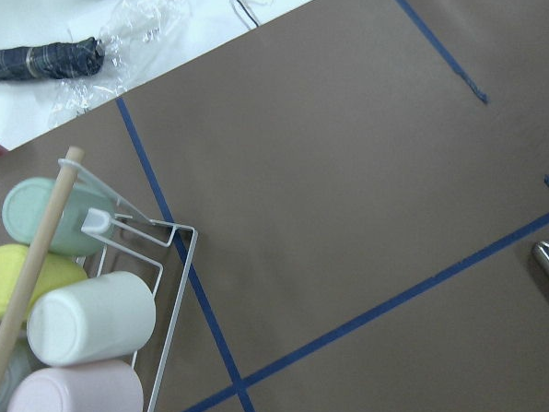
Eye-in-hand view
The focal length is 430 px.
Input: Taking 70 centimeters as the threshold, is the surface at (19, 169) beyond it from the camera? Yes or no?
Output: No
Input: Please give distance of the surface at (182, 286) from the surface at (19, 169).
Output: Approx. 28.3 centimeters
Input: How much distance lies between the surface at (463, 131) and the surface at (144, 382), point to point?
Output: Approx. 46.0 centimeters
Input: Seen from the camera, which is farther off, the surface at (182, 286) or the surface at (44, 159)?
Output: The surface at (44, 159)
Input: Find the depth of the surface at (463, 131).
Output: Approx. 51.0 centimeters
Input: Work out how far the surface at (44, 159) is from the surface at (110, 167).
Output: Approx. 9.5 centimeters
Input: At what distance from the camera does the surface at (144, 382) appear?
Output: Approx. 45.7 centimeters
